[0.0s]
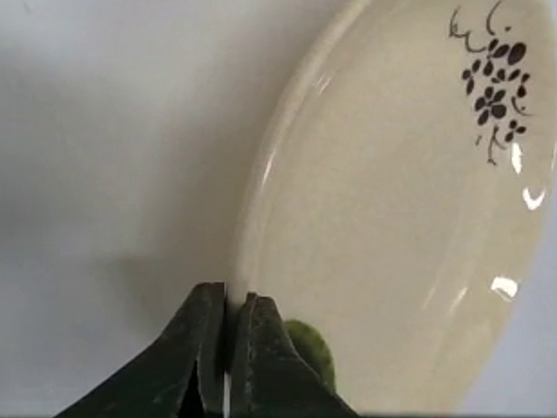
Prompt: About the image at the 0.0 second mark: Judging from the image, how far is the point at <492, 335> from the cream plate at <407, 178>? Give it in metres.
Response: 0.069

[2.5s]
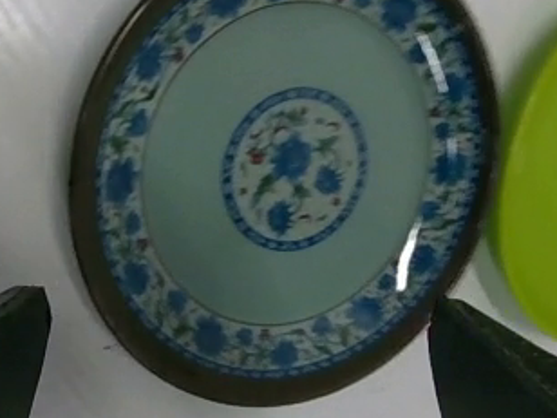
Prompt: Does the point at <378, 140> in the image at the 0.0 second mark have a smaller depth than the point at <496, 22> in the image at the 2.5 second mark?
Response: Yes.

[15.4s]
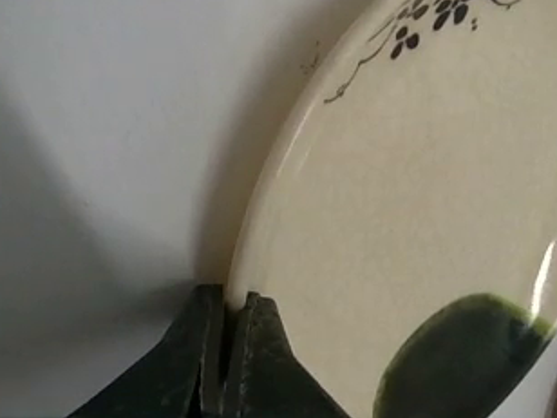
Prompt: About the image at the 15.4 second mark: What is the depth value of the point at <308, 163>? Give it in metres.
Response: 0.152

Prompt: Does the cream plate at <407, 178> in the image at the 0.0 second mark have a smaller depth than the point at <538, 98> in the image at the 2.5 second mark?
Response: Yes.

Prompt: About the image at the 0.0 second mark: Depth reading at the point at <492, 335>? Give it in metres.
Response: 0.236

